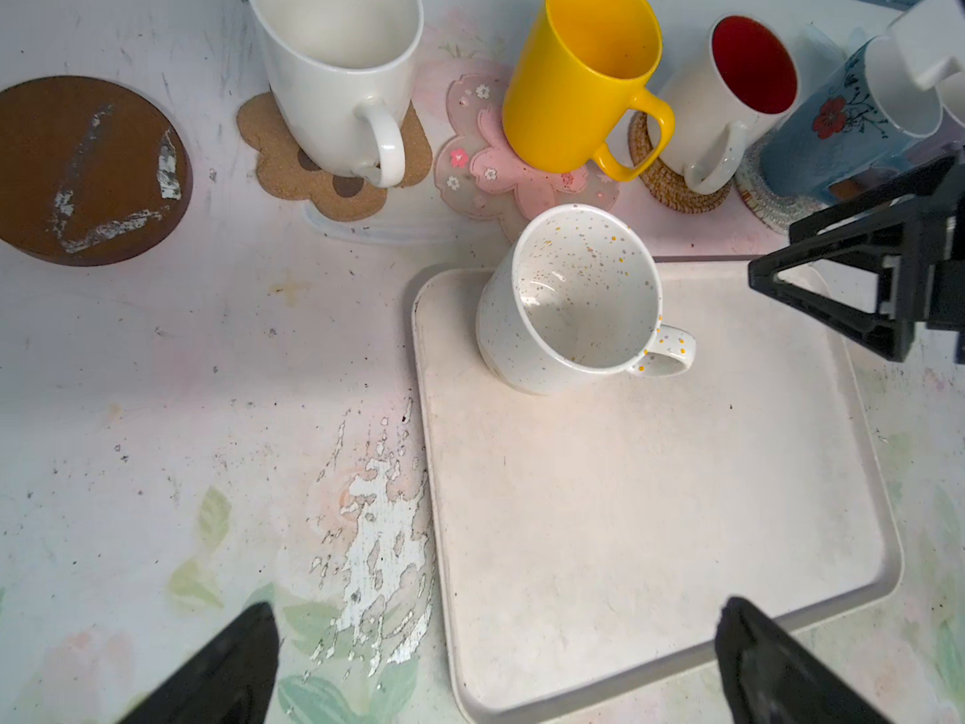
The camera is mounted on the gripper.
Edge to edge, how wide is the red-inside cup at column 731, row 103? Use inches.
3.0
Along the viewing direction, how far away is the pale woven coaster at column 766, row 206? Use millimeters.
421
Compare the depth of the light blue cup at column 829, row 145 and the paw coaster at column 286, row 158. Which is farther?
light blue cup
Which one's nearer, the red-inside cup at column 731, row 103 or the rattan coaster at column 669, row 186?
red-inside cup
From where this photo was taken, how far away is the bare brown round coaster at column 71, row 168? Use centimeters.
25.5
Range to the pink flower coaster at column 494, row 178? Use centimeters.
34.5
